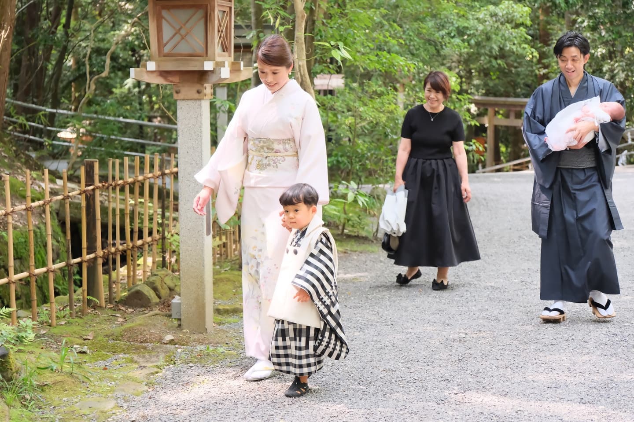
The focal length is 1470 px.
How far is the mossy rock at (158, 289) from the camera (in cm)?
1137.5
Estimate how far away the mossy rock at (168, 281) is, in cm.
1166.4
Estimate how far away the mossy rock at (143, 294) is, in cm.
1100.8
